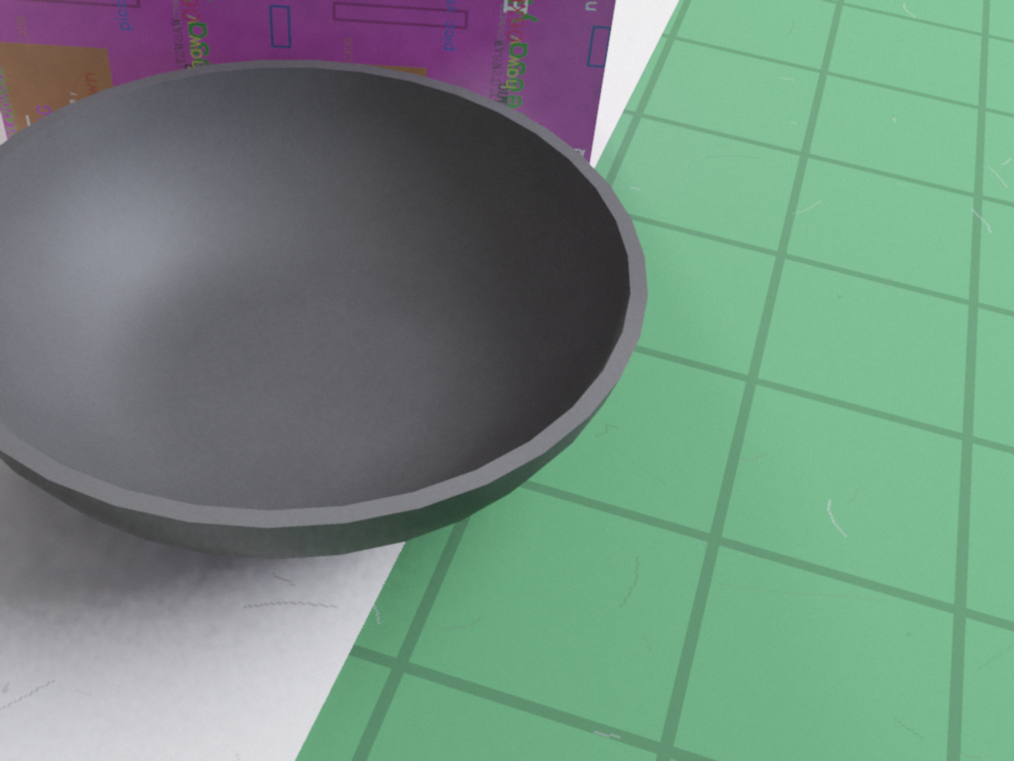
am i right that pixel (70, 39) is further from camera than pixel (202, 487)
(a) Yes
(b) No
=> (a) Yes
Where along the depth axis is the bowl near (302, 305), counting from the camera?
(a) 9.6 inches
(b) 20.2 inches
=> (a) 9.6 inches
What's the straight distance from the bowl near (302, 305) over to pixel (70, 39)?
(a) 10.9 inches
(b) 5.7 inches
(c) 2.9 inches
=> (c) 2.9 inches
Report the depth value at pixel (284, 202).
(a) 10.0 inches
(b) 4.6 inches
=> (a) 10.0 inches
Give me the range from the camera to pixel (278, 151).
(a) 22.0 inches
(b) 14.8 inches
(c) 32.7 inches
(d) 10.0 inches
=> (d) 10.0 inches
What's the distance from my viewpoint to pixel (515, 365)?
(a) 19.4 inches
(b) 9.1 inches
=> (b) 9.1 inches
